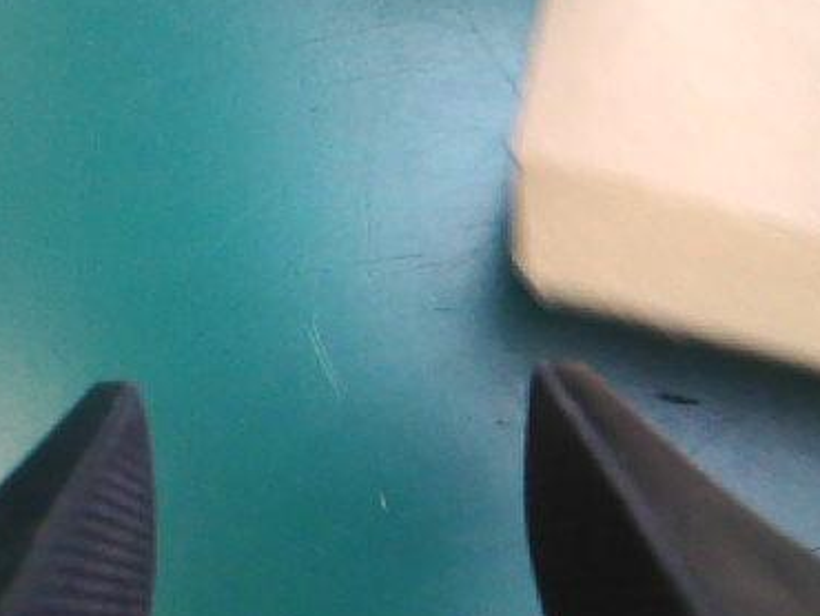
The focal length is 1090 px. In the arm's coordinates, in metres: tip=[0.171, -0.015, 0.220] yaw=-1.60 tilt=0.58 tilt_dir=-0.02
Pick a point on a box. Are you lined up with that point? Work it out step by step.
Box: pixel (798, 89)
Spot straight below the gripper: (338, 430)
Gap right in the image ~ 0.122 m
Gap up in the image ~ 0.084 m
Image right, in the arm's axes = (cos(yaw), sin(yaw)) = (cos(-1.60), sin(-1.60)) = (-0.029, -1.000)
Image up, in the arm's axes = (-sin(yaw), cos(yaw)) = (1.000, -0.029)
Move = gap right * image right + gap up * image up = 0.122 * (-0.029, -1.000) + 0.084 * (1.000, -0.029) = (0.080, -0.124) m
New position = tip + move = (0.171, -0.015) + (0.080, -0.124) = (0.251, -0.139) m
Length of the move = sqrt(0.080**2 + (-0.124)**2) = 0.148 m
Lined up (within 0.02 m)? 0.148 >= 0.02, so no
